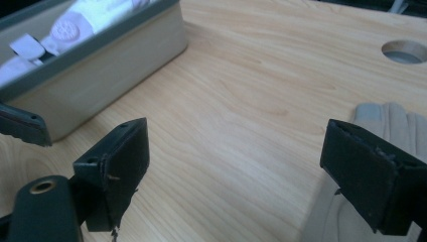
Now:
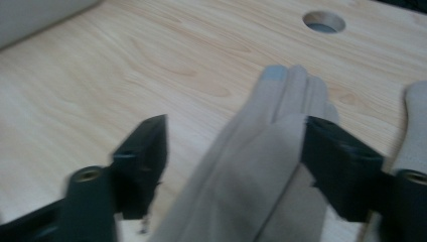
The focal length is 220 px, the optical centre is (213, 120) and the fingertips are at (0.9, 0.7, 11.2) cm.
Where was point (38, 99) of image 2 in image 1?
[158, 140]
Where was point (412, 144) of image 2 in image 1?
out of view
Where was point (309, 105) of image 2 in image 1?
[416, 144]
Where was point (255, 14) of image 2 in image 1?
[331, 50]
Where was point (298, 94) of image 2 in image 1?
[403, 133]
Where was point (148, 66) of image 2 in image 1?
[243, 107]
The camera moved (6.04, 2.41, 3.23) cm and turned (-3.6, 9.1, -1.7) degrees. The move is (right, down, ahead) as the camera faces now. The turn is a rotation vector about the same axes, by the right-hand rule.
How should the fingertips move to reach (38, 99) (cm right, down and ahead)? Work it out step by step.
Match in image 1: (158, 140)
Lens distortion: small
Corrected for the turn = (158, 140) rotated by (3.6, -9.1, 1.7) degrees = (119, 125)
Disparity in x = 119 - 38 = 81 px
Pixels from centre = 119 - 213 = -94 px
Depth = (focal length · move right - pixels from centre · move ahead) / disparity = (220 · 6.04 - (-94) · 3.23) / 81 = (1328.8 - (-303.62)) / 81 = 1632.42 / 81 = 20.2 cm
Right of the camera = (x - centre x) · depth / focal length = (38 - 213) · 20.2 / 220 = -16.1 cm
Down from the camera = (y - centre y) · depth / focal length = (99 - 120) · 20.2 / 220 = -1.9 cm
From the fingertips = (right, down, depth) - fingertips = (-16.1, -1.9, 20.2) - (0.9, 0.7, 11.2) = (-17.0, -2.6, 9.0) cm
Between the fingers? no
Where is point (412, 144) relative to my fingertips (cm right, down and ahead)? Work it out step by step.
Match in image 1: out of view, so can't triangulate
Estimated depth ≈ 16.4 cm
Right of the camera ≈ 15.0 cm
Down from the camera ≈ 1.8 cm
From the fingertips = (right, down, depth) - fingertips = (15.0, 1.8, 16.4) - (0.9, 0.7, 11.2) = (14.1, 1.1, 5.2) cm
Between the fingers? no
